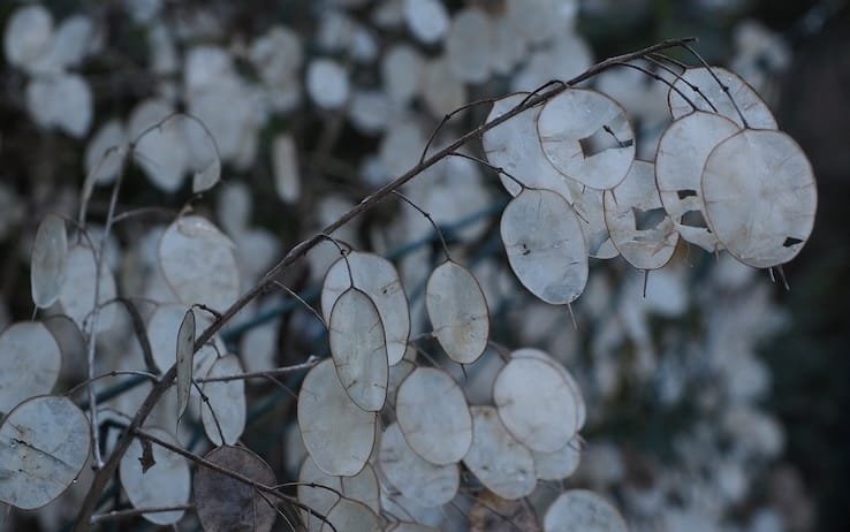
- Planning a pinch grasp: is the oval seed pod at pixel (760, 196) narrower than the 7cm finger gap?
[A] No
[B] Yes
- [B] Yes
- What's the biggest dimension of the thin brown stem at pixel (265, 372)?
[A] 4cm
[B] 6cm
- [A] 4cm
